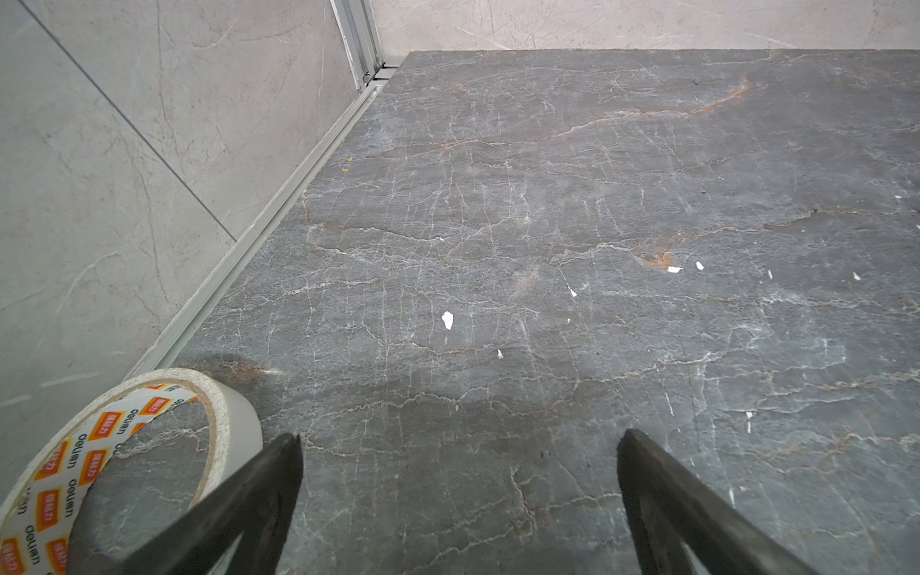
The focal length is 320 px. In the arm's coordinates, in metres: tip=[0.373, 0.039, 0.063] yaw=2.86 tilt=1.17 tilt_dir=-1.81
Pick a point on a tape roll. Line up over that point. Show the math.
Tape roll: at (78, 450)
Where the gripper would land: (470, 488)
Offset right in the image: about -0.170 m
Offset up in the image: about 0.015 m
Image right, in the arm's axes = (cos(yaw), sin(yaw)) = (cos(2.86), sin(2.86)) = (-0.961, 0.278)
Image up, in the arm's axes = (-sin(yaw), cos(yaw)) = (-0.278, -0.961)
Move = offset right * image right + offset up * image up = -0.170 * (-0.961, 0.278) + 0.015 * (-0.278, -0.961) = (0.159, -0.062) m
New position = tip + move = (0.373, 0.039) + (0.159, -0.062) = (0.532, -0.023) m
Distance to move = sqrt(0.159^2 + (-0.062)^2) = 0.171 m
Lined up to begin with (within 0.02 m)? 0.171 >= 0.02, so no
